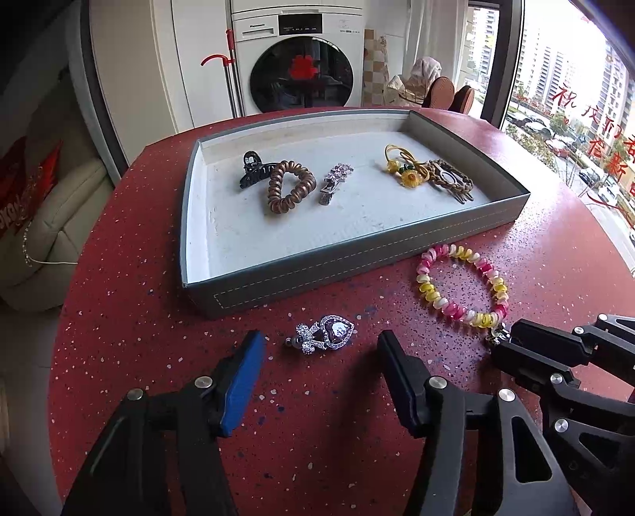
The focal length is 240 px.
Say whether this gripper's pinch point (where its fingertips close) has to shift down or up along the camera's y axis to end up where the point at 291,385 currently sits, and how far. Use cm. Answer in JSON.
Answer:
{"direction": "down", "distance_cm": 2.3}

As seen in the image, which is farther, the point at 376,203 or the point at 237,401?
the point at 376,203

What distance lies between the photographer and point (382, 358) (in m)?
0.11

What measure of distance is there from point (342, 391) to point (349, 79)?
4.232 feet

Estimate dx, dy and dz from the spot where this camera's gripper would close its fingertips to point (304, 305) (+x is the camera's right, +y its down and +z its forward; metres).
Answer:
(-0.009, -0.015, 0.010)

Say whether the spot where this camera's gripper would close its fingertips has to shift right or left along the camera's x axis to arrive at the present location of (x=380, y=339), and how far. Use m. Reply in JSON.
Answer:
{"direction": "right", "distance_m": 0.029}

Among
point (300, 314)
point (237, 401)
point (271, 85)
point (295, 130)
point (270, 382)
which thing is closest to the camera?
point (237, 401)

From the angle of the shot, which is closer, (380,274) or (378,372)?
(378,372)

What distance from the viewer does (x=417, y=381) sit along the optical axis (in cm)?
7.7

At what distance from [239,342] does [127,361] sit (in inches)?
3.32

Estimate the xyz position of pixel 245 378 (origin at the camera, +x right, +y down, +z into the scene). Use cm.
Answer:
(-3.0, 4.2, 8.8)

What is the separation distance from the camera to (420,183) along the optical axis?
204 millimetres

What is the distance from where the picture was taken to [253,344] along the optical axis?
0.10 metres

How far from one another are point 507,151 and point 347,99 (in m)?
0.98

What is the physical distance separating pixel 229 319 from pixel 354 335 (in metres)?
0.07

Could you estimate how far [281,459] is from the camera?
0.09m

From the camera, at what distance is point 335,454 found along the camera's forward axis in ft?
0.30

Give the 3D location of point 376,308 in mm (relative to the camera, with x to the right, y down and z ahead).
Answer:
(32, 21, 139)

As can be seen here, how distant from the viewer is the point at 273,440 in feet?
0.32

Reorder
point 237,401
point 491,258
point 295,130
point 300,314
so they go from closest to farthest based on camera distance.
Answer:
1. point 237,401
2. point 300,314
3. point 491,258
4. point 295,130

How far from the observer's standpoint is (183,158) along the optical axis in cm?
27.6

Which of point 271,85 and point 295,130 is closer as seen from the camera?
point 295,130

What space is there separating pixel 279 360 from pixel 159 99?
0.97 m

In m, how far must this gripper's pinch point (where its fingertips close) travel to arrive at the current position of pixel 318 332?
0.01

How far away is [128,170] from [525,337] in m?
0.51

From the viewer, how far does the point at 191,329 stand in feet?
0.43

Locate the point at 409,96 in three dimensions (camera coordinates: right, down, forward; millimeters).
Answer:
(380, -744, 798)
